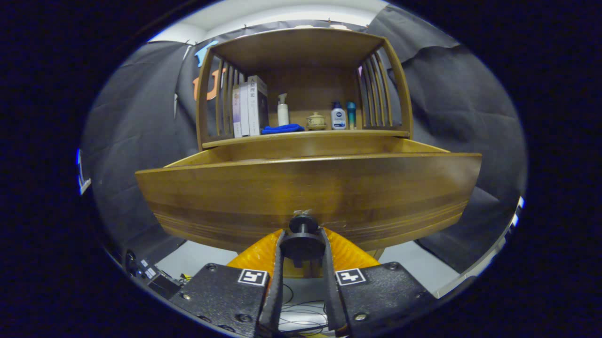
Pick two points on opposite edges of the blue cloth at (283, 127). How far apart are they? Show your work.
Real size ~ 14.6 cm
Edge pixels: (261, 130), (303, 126)
Size in pixels = sqrt((303 - 261)**2 + (130 - 126)**2) = 42 px
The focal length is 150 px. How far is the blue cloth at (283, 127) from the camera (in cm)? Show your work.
Distance from the camera = focal length * real size / size in pixels = 150 * 14.6 / 42 = 52.1 cm
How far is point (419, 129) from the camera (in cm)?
68.4
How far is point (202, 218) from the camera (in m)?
0.145
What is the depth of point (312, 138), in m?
0.334
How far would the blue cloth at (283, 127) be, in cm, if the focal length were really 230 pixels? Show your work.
Distance from the camera = focal length * real size / size in pixels = 230 * 14.6 / 42 = 80.0 cm
